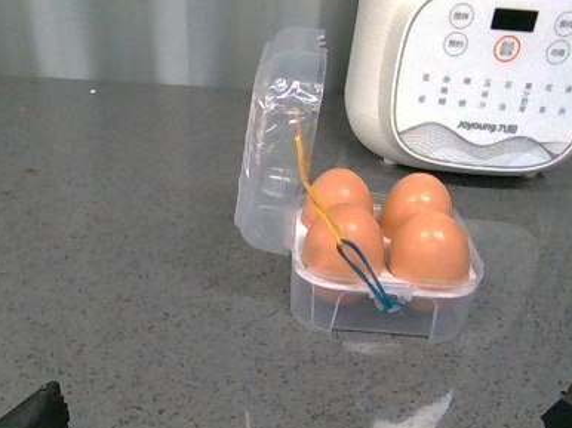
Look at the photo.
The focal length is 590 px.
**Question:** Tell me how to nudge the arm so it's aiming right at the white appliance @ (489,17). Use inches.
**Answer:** 6.3 in to the right, then 0.9 in up

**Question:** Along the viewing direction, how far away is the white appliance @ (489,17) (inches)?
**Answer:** 16.5 in

